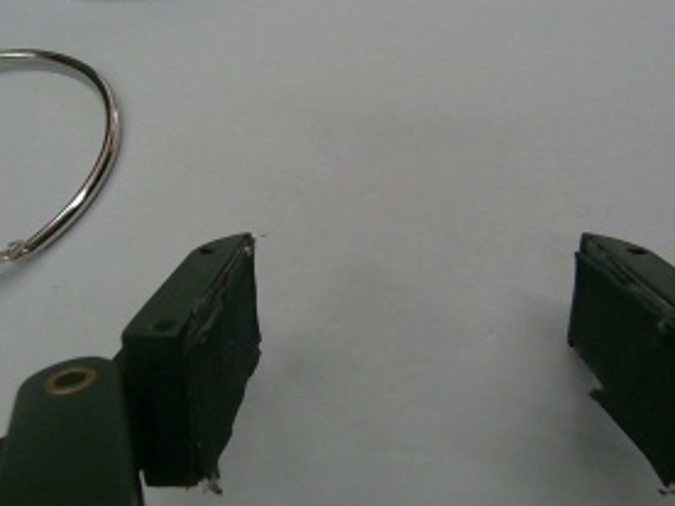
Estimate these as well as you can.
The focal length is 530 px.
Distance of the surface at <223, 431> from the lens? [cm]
It's about 7.7 centimetres away.
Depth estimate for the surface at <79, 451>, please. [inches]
Approximately 2.2 inches.
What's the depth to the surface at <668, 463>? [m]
The camera is 0.067 metres from the surface at <668, 463>.
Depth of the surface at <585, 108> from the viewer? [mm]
About 140 millimetres from the camera.
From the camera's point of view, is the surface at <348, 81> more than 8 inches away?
no
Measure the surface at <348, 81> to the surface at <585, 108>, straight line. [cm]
Around 6.7 centimetres, point to point.
